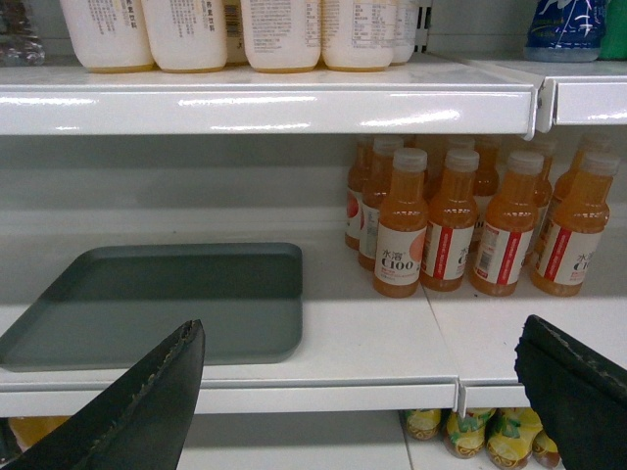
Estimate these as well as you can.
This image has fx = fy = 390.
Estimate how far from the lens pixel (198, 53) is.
approx. 0.322 m
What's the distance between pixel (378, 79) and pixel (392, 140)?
approx. 0.224 m
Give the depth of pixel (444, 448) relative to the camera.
approx. 0.644 m
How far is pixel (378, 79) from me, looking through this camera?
approx. 0.306 m
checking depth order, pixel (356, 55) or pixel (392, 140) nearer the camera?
pixel (356, 55)
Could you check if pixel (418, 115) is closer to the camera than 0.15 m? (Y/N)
N
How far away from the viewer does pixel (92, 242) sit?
approx. 0.686 m
